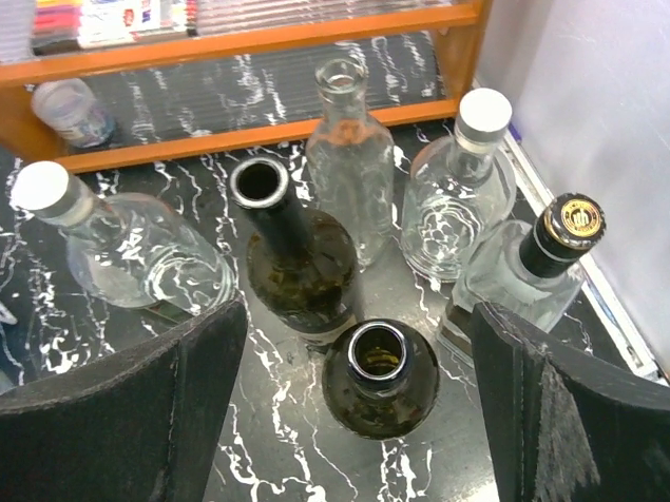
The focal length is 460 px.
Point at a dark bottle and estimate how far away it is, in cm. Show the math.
Location: (302, 255)
Opposite edges: (252, 288), (328, 214)
Span in the image = sqrt((328 - 252)^2 + (288 - 214)^2) = 106 px
Real span: about 6.7 cm
Distance from the camera = focal length * real span / span in the image = 460 * 6.7 / 106 = 29.1 cm
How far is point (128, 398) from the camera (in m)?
0.078
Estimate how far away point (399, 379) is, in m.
0.185
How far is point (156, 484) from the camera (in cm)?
8.8
